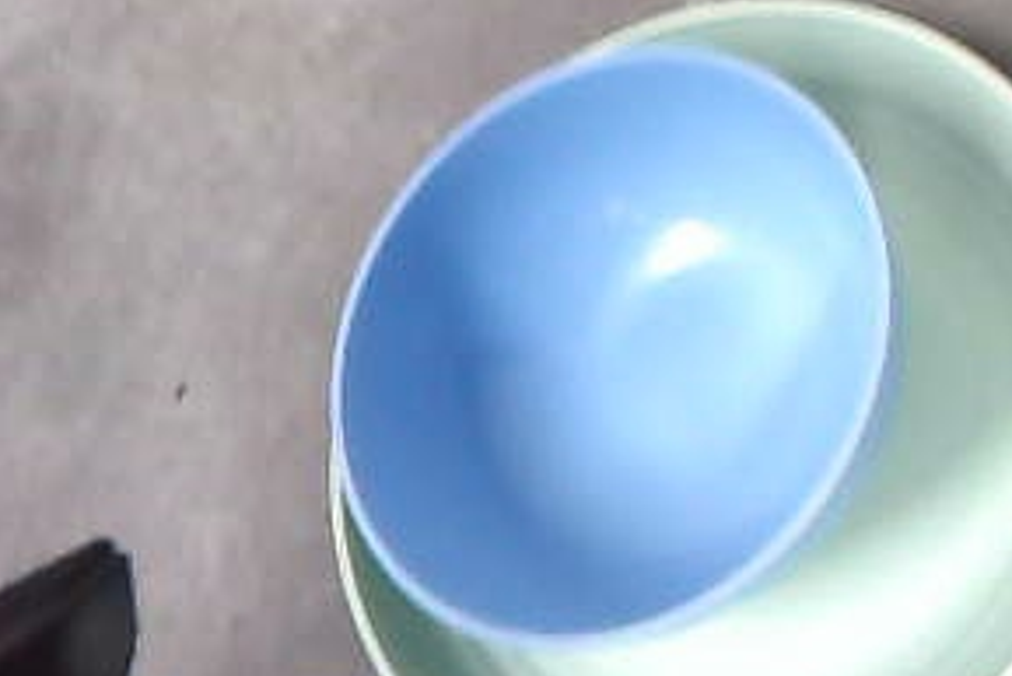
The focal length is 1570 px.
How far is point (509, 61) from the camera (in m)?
0.45
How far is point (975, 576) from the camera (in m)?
0.34
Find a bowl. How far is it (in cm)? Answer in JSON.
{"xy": [611, 352], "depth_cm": 39.6}
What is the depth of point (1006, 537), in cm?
34.5
